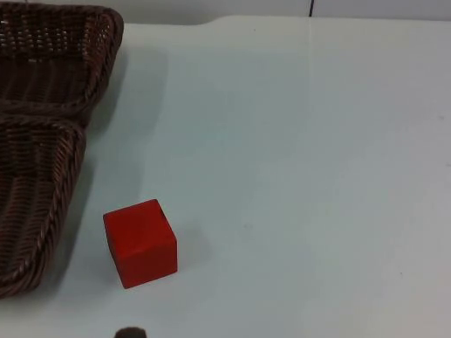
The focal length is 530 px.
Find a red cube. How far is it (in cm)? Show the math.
Location: (141, 237)
Endpoints: (130, 206), (154, 278)
Span in pixels = √((154 - 130)² + (278 - 206)²) = 76 px
Actual span ≈ 6.5 cm
Distance = focal length × actual span / span in pixels = 530 × 6.5 / 76 = 45.3 cm
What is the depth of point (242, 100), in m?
0.62
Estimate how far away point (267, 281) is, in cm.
45.6
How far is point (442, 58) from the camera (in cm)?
65.2
